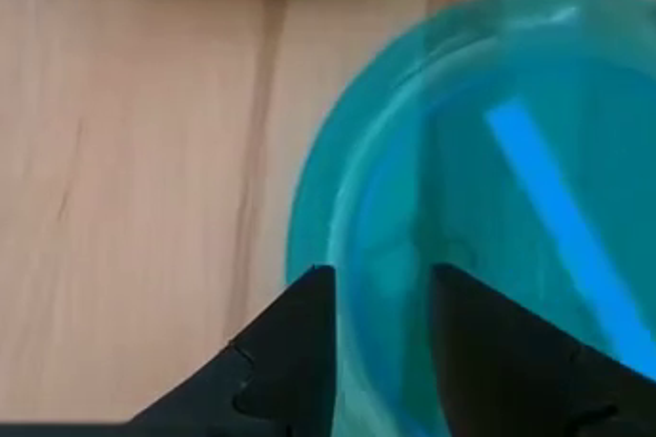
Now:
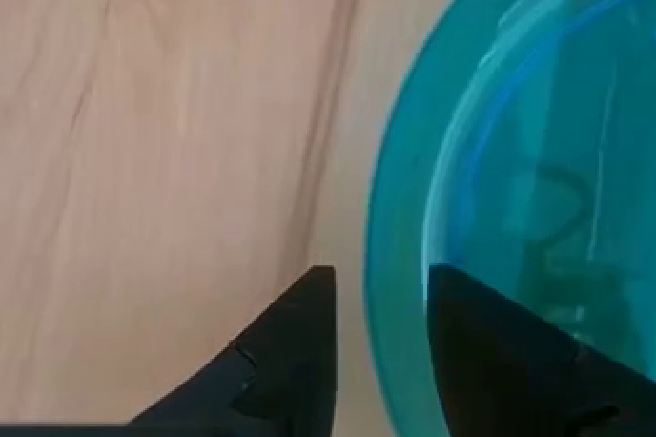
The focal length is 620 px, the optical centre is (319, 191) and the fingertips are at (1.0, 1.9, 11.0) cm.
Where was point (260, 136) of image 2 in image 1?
[201, 221]
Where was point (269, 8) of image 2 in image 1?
[201, 121]
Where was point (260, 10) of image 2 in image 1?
[194, 123]
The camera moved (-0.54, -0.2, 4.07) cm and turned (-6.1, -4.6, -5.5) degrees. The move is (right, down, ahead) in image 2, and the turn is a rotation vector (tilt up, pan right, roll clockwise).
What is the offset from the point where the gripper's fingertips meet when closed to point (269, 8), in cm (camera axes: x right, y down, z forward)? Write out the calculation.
Match in image 1: (201, 121)
Lens distortion: small
With the camera's turn undone = (201, 121) rotated by (6.1, 4.6, 5.5) degrees = (261, 46)
Shift in y = 46 − 8 = 38 px
Pixels from centre = 46 − 191 = -145 px
Depth = (focal length × move down − pixels from centre × move ahead) / shift = (620 × (-0.2) − (-145) × 4.07) / 38 = (-124 − (-590.15)) / 38 = 466.15 / 38 = 12.3 cm
Right of the camera = (x − centre x) × depth / focal length = (269 − 319) × 12.3 / 620 = -1.0 cm
Down from the camera = (y − centre y) × depth / focal length = (8 − 191) × 12.3 / 620 = -3.6 cm
Offset = (right, down, depth) − fingertips = (-1.0, -3.6, 12.3) − (1.0, 1.9, 11.0) = (-2.0, -5.5, 1.3) cm
Is that point where the fingertips would close? no
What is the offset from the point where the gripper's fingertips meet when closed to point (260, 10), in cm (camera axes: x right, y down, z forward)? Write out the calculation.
Match in image 1: (194, 123)
Lens distortion: small
With the camera's turn undone = (194, 123) rotated by (6.1, 4.6, 5.5) degrees = (254, 47)
Shift in y = 47 − 10 = 37 px
Pixels from centre = 47 − 191 = -144 px
Depth = (focal length × move down − pixels from centre × move ahead) / shift = (620 × (-0.2) − (-144) × 4.07) / 37 = (-124 − (-586.08)) / 37 = 462.08 / 37 = 12.5 cm
Right of the camera = (x − centre x) × depth / focal length = (260 − 319) × 12.5 / 620 = -1.2 cm
Down from the camera = (y − centre y) × depth / focal length = (10 − 191) × 12.5 / 620 = -3.6 cm
Offset = (right, down, depth) − fingertips = (-1.2, -3.6, 12.5) − (1.0, 1.9, 11.0) = (-2.2, -5.5, 1.5) cm
Is that point where the fingertips would close? no
